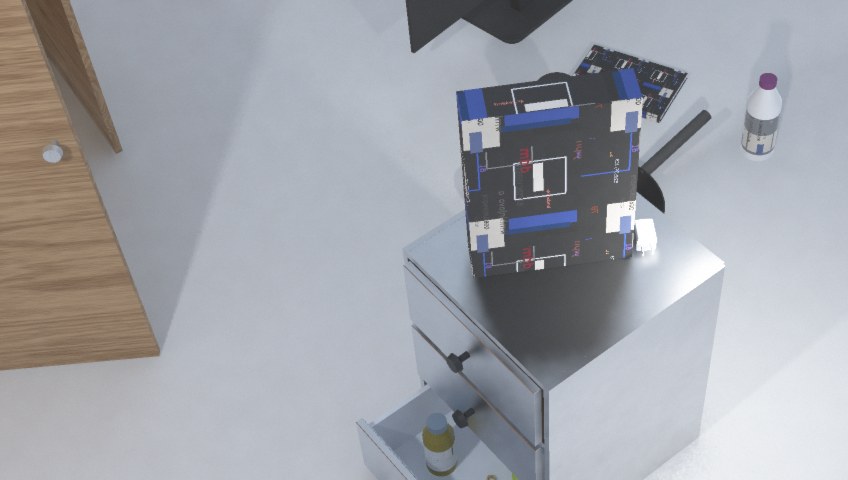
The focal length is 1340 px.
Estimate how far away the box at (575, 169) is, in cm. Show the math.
Actual size ≈ 21.6 cm
Edge pixels: (463, 184), (638, 161)
Apparent size = √((638 − 463)² + (184 − 161)²) = 177 px
Depth = focal length × actual size ÷ apparent size = 1340 × 21.6 ÷ 177 = 163.5 cm
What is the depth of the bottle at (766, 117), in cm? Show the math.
Actual size ≈ 5.8 cm
Edge pixels: (745, 114), (778, 119)
Apparent size = √((778 − 745)² + (119 − 114)²) = 33 px
Depth = focal length × actual size ÷ apparent size = 1340 × 5.8 ÷ 33 = 235.5 cm
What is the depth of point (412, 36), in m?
2.540
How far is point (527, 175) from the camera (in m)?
1.627
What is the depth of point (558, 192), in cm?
165.6
